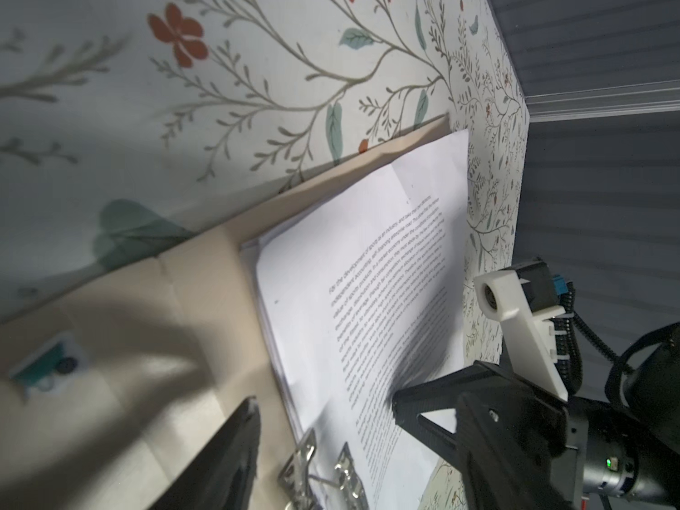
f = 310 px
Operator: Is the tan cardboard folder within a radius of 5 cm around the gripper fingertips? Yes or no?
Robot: no
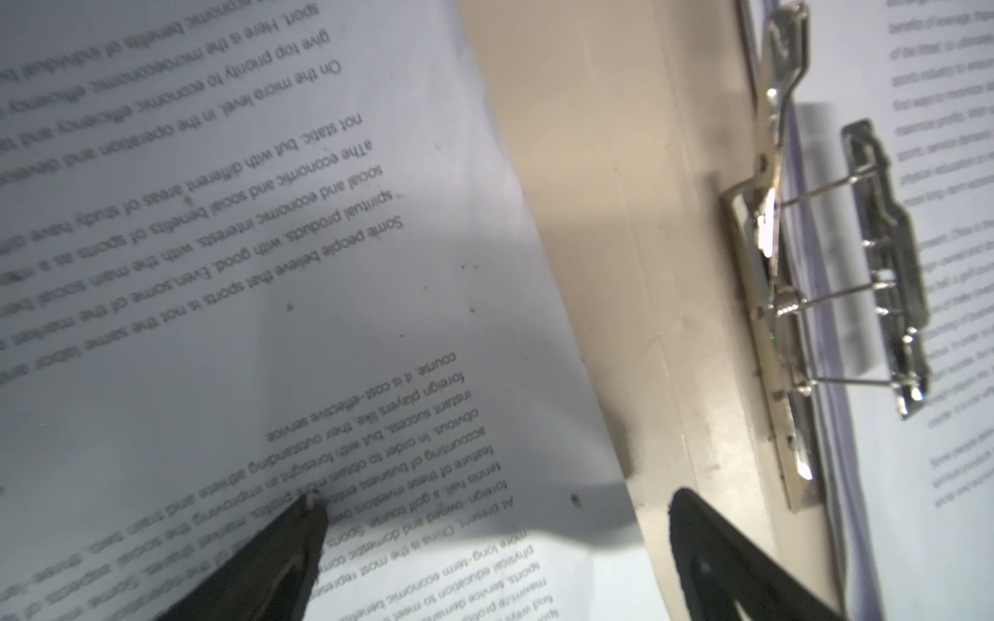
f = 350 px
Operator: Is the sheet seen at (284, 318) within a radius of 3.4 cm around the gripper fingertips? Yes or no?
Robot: no
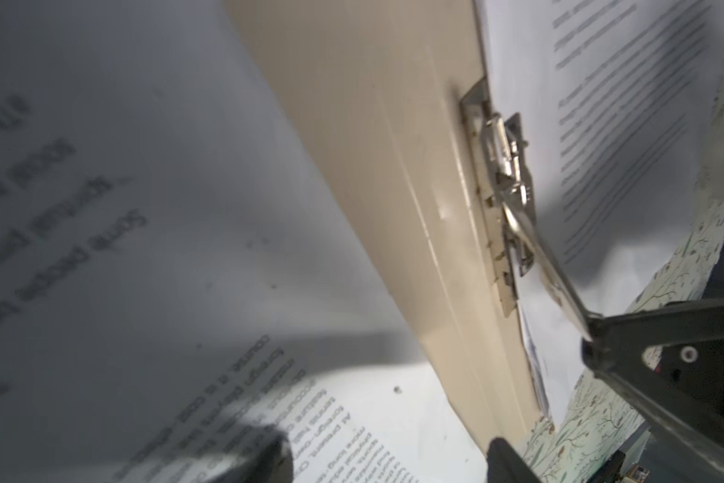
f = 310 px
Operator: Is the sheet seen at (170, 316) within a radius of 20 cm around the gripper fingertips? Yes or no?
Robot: yes
